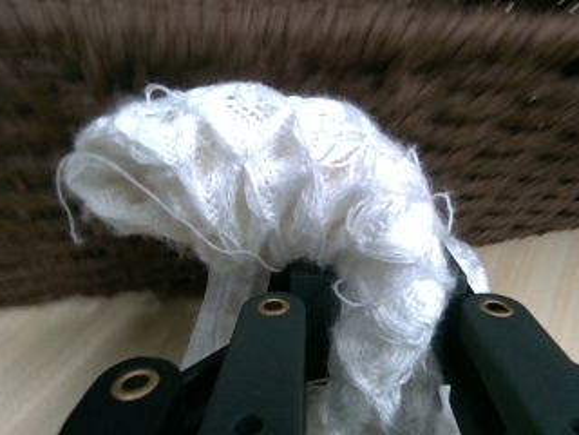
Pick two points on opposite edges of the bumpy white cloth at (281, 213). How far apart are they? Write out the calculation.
Actual size ≈ 6.5 cm
Edges: (146, 97), (430, 343)
Size in pixels = √((430 - 146)² + (343 - 97)²) = 376 px
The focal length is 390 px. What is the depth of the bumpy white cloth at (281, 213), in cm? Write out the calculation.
Depth = focal length · actual size / size in pixels = 390 · 6.5 / 376 = 6.7 cm
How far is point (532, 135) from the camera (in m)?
0.127
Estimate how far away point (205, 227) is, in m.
0.071
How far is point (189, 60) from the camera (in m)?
0.061
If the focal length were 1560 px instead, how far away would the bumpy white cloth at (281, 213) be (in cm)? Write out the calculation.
Depth = focal length · actual size / size in pixels = 1560 · 6.5 / 376 = 27.0 cm
